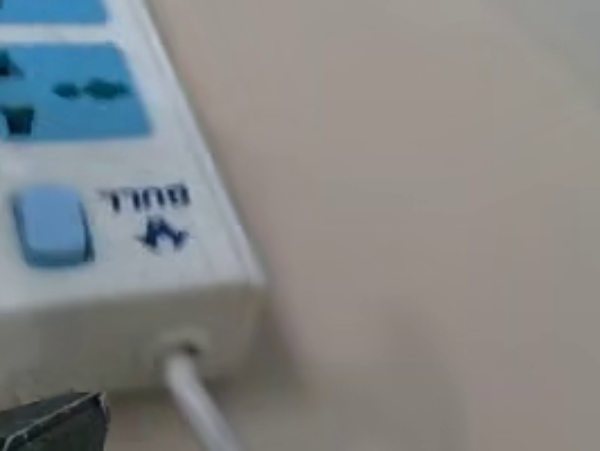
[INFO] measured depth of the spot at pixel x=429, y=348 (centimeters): 24.2
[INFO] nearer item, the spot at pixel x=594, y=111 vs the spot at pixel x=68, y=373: spot at pixel x=68, y=373
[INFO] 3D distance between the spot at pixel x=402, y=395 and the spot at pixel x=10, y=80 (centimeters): 12.3
